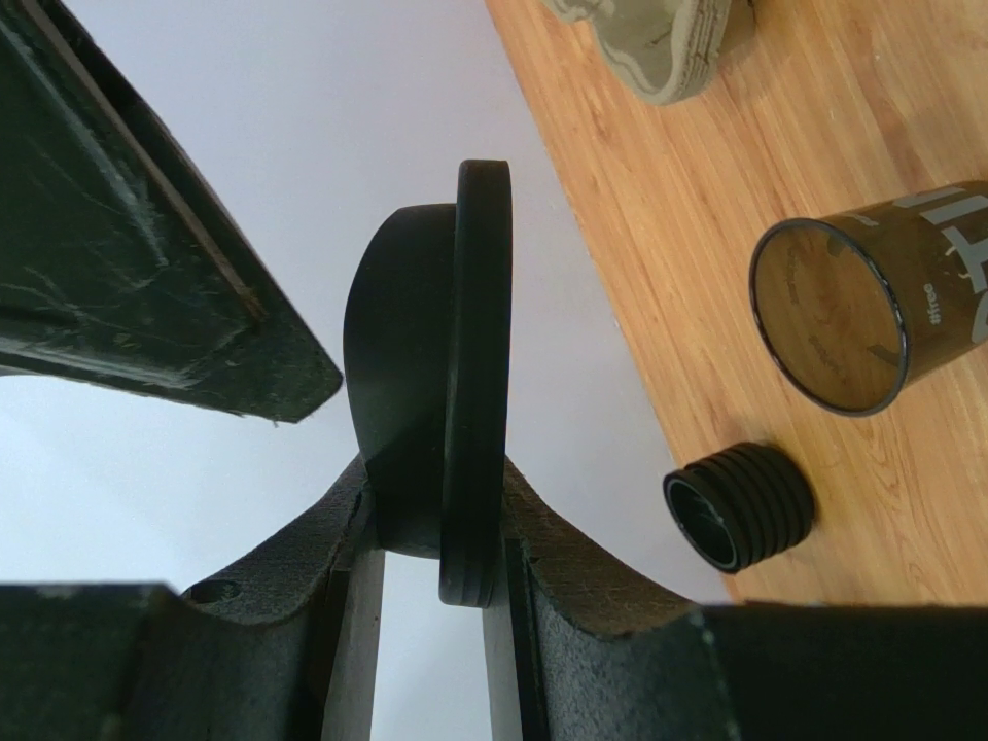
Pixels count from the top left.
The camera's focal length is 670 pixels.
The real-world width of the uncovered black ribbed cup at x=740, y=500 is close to 10.7 centimetres.
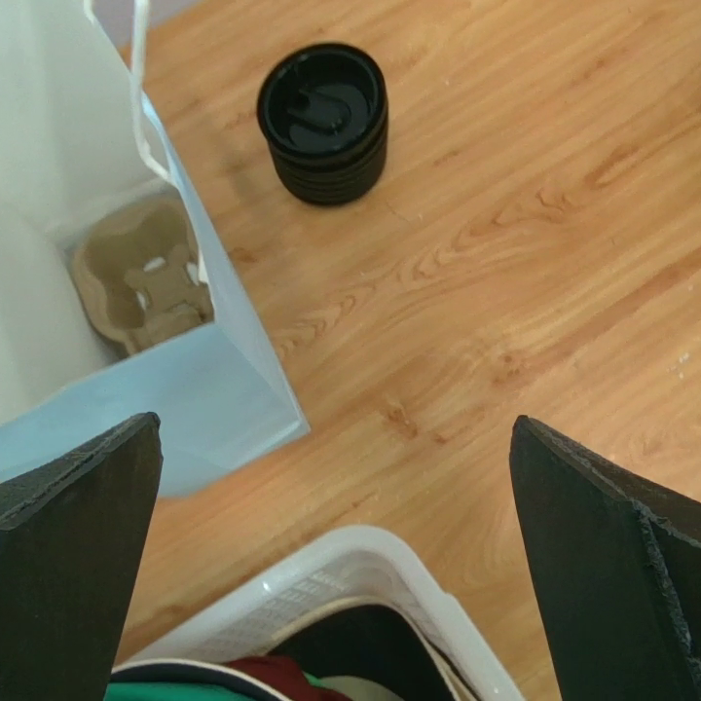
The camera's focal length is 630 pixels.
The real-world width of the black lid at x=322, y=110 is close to 8.7 centimetres.
